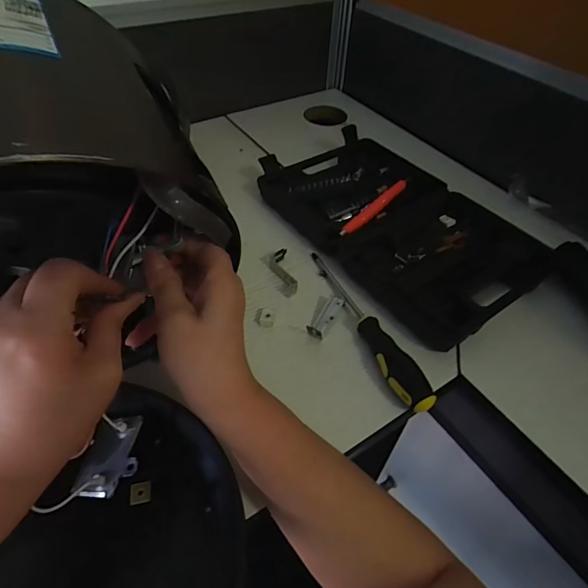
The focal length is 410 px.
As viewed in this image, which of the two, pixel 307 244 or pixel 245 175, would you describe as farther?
pixel 245 175

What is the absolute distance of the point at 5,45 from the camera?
0.20m

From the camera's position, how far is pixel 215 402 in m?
0.24

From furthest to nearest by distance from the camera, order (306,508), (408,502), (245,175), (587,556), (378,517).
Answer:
1. (408,502)
2. (245,175)
3. (587,556)
4. (378,517)
5. (306,508)

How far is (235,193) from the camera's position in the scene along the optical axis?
57.5 centimetres

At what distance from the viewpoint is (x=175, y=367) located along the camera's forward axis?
24.2cm

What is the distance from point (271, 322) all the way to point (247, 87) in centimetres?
49.6

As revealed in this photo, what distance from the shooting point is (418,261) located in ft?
1.60

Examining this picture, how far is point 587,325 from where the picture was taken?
0.45 m

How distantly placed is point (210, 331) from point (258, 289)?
0.22 m

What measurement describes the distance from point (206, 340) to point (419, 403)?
0.668ft

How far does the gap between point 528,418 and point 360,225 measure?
274mm

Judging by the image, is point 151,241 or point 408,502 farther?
point 408,502

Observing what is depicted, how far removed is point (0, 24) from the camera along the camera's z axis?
0.686ft

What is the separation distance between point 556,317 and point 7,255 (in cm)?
50.9

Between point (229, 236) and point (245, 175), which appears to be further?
point (245, 175)

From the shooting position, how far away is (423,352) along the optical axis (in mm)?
416

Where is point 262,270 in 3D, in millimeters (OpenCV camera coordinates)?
(-37, -28, 484)

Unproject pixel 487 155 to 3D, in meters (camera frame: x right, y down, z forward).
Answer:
(0.288, -0.206, 0.611)

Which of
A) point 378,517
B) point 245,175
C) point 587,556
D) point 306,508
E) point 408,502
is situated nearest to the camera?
point 306,508

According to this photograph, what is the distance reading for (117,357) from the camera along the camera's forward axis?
0.737ft

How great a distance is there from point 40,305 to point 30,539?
212 mm

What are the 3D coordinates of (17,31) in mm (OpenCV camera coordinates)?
(-142, -135, 211)
